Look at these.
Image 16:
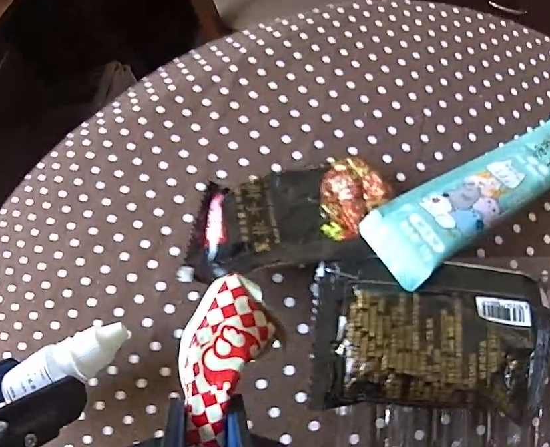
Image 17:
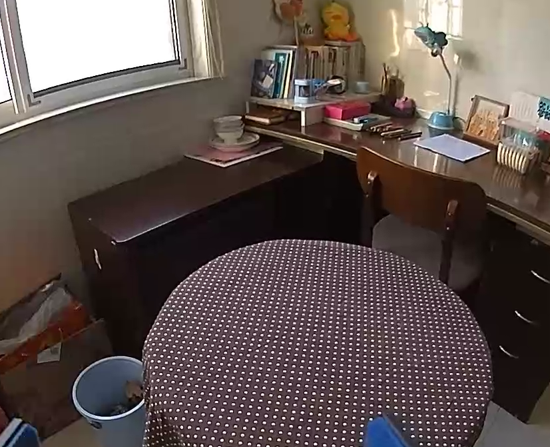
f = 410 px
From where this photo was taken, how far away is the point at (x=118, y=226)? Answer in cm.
111.2 centimetres
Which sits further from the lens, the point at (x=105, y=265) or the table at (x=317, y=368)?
the point at (x=105, y=265)
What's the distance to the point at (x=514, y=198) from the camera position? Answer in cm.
111.4 centimetres
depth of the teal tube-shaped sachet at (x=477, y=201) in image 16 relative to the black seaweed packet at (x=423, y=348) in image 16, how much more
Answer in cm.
2.3 centimetres
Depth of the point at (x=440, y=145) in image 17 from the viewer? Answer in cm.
151.5 centimetres
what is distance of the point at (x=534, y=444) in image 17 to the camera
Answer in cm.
114.4 centimetres
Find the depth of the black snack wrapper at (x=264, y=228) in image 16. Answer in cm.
16.7 centimetres
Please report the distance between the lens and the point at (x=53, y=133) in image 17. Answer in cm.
120.3 centimetres
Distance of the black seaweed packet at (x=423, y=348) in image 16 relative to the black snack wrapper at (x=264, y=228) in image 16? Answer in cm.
7.8 centimetres
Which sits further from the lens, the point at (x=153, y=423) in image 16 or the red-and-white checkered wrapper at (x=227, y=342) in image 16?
the point at (x=153, y=423) in image 16
